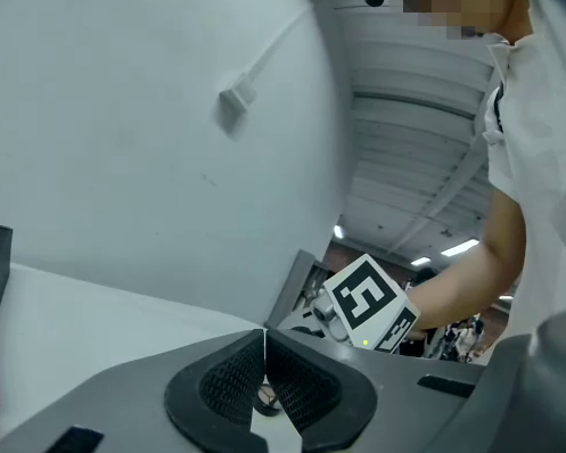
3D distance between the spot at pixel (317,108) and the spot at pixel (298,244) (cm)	89.3
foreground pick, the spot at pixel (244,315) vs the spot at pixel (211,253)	spot at pixel (211,253)
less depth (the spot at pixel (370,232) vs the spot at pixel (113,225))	spot at pixel (113,225)
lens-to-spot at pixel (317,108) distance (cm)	91.0
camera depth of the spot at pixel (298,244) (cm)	128.3
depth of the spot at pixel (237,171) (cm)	55.6
